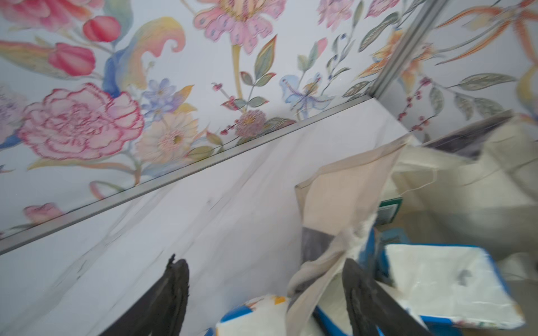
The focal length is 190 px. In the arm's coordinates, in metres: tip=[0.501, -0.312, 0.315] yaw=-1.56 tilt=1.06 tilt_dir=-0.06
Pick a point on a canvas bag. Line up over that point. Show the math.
Canvas bag: at (468, 188)
Going straight down, the gripper lands at: (245, 290)
Offset right in the image ≈ 0.258 m
Offset up in the image ≈ 0.093 m
Image right, in the arm's axes = (cos(yaw), sin(yaw)) = (cos(-1.56), sin(-1.56)) = (0.011, -1.000)
Image up, in the arm's axes = (-sin(yaw), cos(yaw)) = (1.000, 0.011)
Move = offset right × image right + offset up × image up = 0.258 × (0.011, -1.000) + 0.093 × (1.000, 0.011) = (0.096, -0.257) m
New position = tip + move = (0.501, -0.312) + (0.096, -0.257) = (0.597, -0.569) m
Distance to move = √(0.096² + (-0.257)²) = 0.274 m
Lined up already (within 0.02 m)? 0.274 ≥ 0.02, so no
